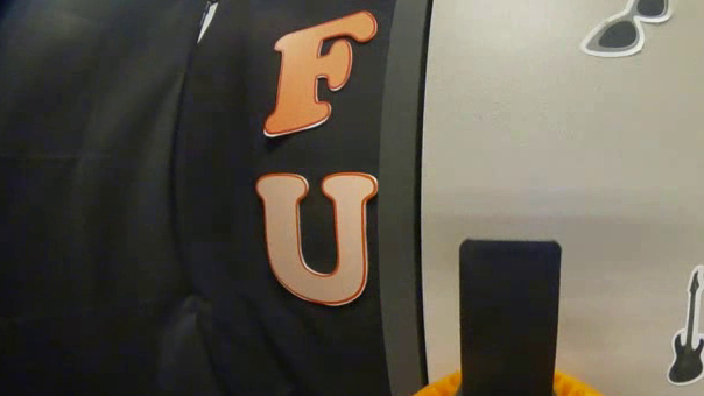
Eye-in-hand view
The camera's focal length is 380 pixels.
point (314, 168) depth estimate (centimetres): 79.6
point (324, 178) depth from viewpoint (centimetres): 77.8
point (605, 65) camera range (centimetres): 12.0
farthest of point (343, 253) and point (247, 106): point (247, 106)
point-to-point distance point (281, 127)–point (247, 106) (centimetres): 14.8
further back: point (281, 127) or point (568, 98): point (281, 127)
